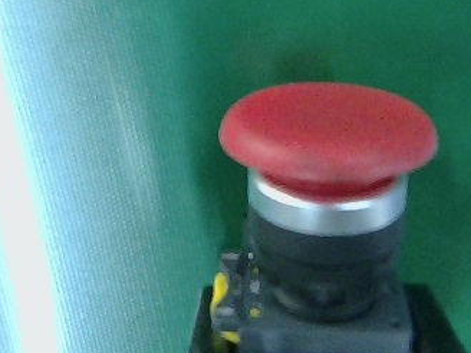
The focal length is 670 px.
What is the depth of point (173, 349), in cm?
16.3
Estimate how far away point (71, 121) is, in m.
0.150
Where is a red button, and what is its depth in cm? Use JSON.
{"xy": [328, 141], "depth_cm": 12.3}
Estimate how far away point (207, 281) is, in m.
0.159
